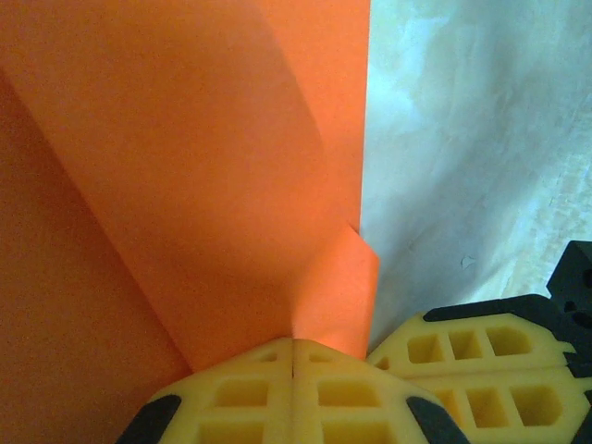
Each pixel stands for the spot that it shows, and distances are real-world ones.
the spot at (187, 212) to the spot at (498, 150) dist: 14 cm
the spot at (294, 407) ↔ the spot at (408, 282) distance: 8 cm
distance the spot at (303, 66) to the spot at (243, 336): 6 cm
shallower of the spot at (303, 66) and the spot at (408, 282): The spot at (303, 66)
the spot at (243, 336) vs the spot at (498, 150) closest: The spot at (243, 336)
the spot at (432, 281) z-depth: 14 cm
